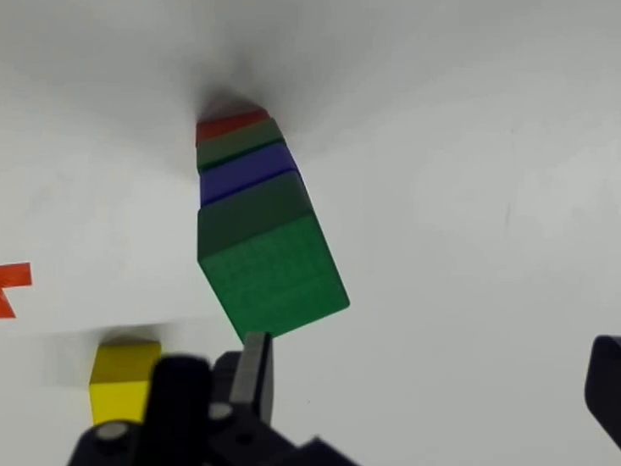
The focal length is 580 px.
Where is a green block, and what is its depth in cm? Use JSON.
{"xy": [216, 151], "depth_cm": 32.6}
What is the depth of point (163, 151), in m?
0.402
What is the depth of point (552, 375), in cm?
58.2
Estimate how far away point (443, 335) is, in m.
0.529
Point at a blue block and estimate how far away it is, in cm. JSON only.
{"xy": [265, 163], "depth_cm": 28.4}
